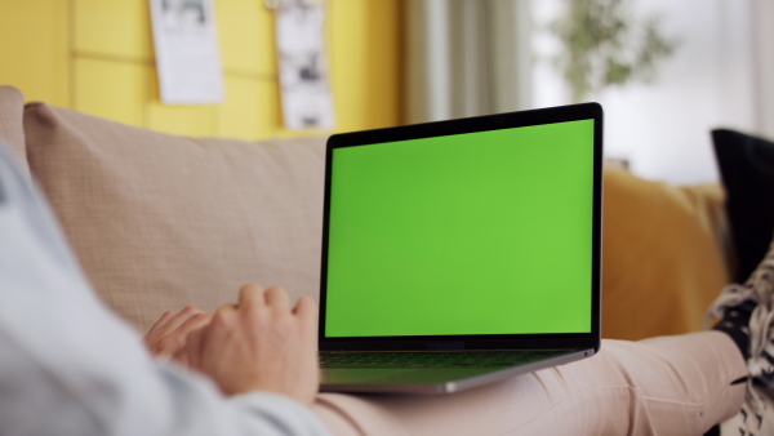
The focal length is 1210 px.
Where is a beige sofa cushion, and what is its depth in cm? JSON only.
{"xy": [179, 209], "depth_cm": 130.3}
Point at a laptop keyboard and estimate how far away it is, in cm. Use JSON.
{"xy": [430, 359], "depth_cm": 102.7}
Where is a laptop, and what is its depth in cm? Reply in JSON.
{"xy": [461, 250], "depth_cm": 113.6}
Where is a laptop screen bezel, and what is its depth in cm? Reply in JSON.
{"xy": [489, 338], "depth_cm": 109.7}
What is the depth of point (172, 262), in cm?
127.2
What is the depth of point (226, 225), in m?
1.338
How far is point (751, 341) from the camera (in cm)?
141.0
